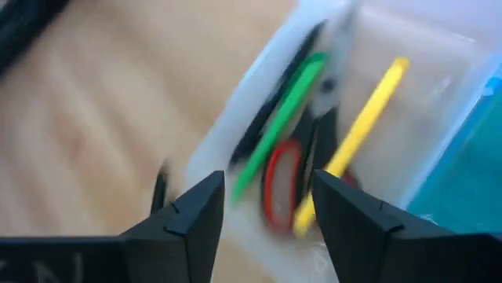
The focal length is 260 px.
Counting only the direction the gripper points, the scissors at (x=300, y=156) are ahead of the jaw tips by 8.6 cm.
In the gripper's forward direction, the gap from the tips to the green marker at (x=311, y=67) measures 11.4 cm.
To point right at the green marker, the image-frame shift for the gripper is up.
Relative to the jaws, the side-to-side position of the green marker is 3.8 cm right.
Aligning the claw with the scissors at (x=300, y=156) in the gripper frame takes 2.9 cm right and 2.5 cm down.
